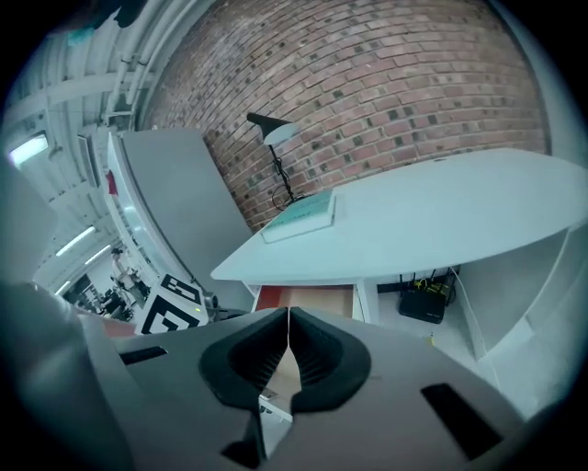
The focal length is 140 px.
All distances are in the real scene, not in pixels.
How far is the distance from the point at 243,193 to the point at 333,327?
937mm

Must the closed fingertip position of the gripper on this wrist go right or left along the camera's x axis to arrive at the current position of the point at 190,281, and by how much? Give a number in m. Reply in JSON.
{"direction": "left", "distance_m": 0.446}

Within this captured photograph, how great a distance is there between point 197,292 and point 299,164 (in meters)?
0.685

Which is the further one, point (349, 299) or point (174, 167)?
point (174, 167)

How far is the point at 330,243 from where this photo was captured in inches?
8.27

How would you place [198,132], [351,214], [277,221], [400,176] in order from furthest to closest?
[198,132] → [400,176] → [277,221] → [351,214]

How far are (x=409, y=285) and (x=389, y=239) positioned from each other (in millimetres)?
841

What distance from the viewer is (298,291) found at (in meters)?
0.440

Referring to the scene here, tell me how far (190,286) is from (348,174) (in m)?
0.695

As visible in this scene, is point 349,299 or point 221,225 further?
point 221,225

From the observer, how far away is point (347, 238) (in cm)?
19.8

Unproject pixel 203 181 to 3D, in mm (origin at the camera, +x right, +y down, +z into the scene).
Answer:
(-495, -325, 674)

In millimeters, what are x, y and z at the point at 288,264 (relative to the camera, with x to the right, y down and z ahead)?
(-4, 38, 209)

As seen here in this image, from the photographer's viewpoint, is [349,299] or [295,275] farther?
[349,299]

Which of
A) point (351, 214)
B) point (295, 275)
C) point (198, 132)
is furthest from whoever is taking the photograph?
point (198, 132)

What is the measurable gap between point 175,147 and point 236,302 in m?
0.915

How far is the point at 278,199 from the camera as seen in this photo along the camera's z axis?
0.798m

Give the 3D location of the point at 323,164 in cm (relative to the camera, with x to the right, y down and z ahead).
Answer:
(15.4, -35.9, 60.8)

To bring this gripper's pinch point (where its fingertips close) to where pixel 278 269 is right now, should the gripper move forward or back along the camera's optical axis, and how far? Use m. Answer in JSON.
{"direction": "forward", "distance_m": 0.103}

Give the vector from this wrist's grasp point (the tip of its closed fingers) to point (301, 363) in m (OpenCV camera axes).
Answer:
(0.015, 0.042, -0.021)

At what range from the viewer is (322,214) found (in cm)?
25.7

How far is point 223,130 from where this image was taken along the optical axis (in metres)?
0.676

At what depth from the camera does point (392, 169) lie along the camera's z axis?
0.492m

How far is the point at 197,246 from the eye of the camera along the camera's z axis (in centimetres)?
59.9

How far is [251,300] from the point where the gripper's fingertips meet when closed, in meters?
0.799

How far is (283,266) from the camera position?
8.25 inches

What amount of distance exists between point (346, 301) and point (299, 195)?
577mm
